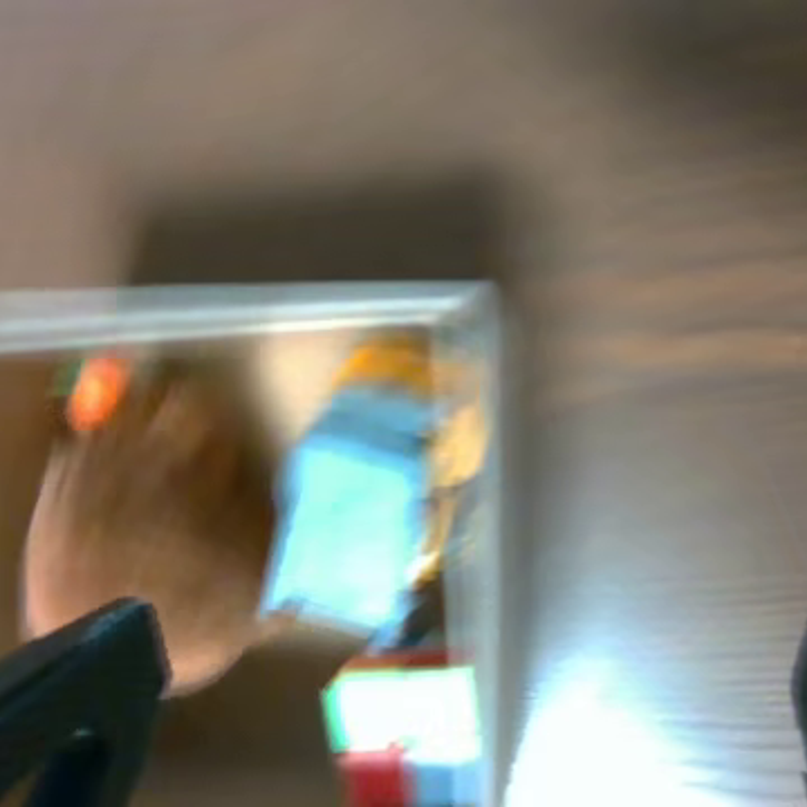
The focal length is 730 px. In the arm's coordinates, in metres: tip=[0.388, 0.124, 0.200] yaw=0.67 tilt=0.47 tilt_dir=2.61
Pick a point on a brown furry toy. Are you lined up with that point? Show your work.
Brown furry toy: pixel (153, 516)
Spot straight below the gripper: (561, 488)
Gap right in the image ≈ -0.140 m
Gap up in the image ≈ -0.006 m
Image right, in the arm's axes = (cos(yaw), sin(yaw)) = (cos(0.67), sin(0.67)) = (0.784, 0.621)
Image up, in the arm's axes = (-sin(yaw), cos(yaw)) = (-0.621, 0.784)
Move = gap right · image right + gap up · image up = -0.140 · (0.784, 0.621) + (-0.006) · (-0.621, 0.784) = (-0.106, -0.092) m
Target = tip + move = (0.388, 0.124) + (-0.106, -0.092) = (0.282, 0.032) m
Length of the move = √((-0.106)² + (-0.092)²) = 0.140 m
Lined up (within 0.02 m)? 0.140 ≥ 0.02, so no
